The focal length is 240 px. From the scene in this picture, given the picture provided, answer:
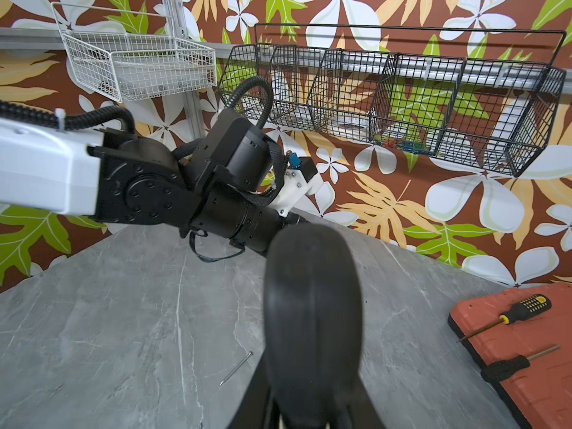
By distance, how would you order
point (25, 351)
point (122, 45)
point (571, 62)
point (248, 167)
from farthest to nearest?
point (122, 45) → point (25, 351) → point (571, 62) → point (248, 167)

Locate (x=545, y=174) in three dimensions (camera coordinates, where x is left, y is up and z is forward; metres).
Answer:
(-0.488, 0.070, 0.415)

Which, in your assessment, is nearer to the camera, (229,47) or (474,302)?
(474,302)

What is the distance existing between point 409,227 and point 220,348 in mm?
508

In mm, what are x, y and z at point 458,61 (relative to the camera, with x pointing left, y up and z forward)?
(-298, 244, 391)

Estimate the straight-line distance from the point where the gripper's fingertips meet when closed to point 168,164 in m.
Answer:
0.193

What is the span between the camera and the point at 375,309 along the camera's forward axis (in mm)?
476

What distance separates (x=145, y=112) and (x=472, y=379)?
93.3cm

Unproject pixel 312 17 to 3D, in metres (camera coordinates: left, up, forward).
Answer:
(-0.059, 0.391, 0.508)

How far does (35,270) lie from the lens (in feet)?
1.995

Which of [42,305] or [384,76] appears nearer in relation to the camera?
[384,76]

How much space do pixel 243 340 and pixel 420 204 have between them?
48.5 cm

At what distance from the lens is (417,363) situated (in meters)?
0.392

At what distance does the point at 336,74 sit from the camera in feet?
1.729

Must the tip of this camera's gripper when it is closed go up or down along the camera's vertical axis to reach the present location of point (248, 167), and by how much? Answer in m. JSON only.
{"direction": "up", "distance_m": 0.096}

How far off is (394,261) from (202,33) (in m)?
0.765

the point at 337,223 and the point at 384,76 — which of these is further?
the point at 337,223

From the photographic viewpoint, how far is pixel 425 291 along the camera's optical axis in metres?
0.506

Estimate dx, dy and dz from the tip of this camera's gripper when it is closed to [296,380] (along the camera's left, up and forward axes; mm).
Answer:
(5, 16, -41)

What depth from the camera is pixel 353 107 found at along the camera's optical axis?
546 mm

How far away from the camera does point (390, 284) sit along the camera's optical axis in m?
0.522

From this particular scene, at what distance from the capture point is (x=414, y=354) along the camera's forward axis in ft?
1.327

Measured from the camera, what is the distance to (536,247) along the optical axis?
1.552ft

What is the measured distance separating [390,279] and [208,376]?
1.314 feet

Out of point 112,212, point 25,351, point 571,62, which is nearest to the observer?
point 112,212

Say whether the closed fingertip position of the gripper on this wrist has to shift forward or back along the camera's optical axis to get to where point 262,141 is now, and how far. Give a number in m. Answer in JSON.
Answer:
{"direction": "forward", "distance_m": 0.159}

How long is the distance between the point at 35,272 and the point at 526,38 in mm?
1075
